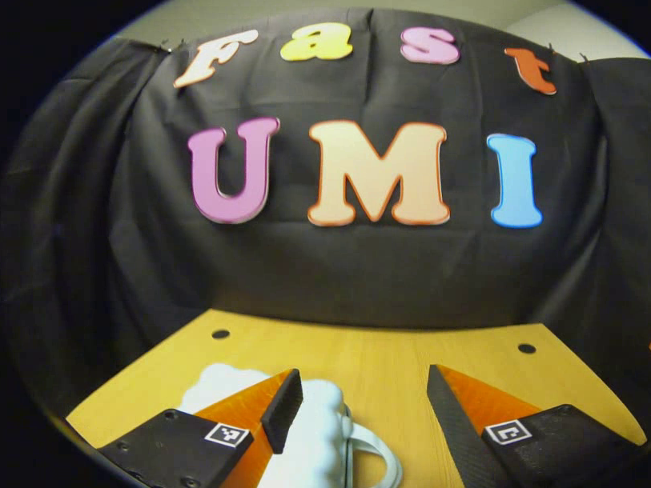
**Question:** How far into the scene is the spot at pixel 442,101, counting from the camera in m?
**Answer:** 0.526

**Question:** hey which is further back, the spot at pixel 271,407 or the spot at pixel 263,206
**Answer:** spot at pixel 263,206

**Question:** From the camera, how far is the spot at pixel 239,177 in m?
**Answer:** 0.642

**Question:** How far away from the viewer does the spot at pixel 243,428 sit in m?
**Answer:** 0.070

**Question:** Measure how far the spot at pixel 245,96 and the spot at pixel 243,428 are from each other. Answer in m.
**Answer:** 0.807

